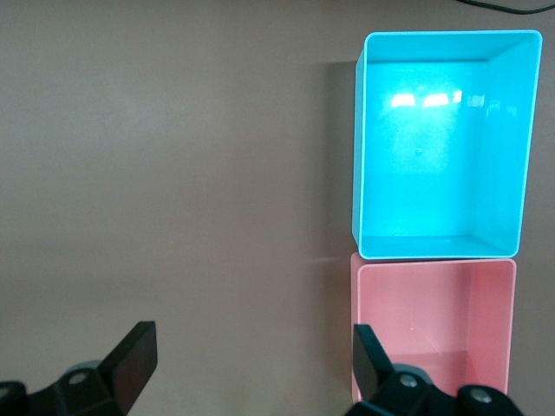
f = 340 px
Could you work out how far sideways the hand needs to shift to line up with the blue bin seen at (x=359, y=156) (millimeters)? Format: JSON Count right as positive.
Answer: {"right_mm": 134}
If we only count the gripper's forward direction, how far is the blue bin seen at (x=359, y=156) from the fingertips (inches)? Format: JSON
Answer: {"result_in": 13.9}
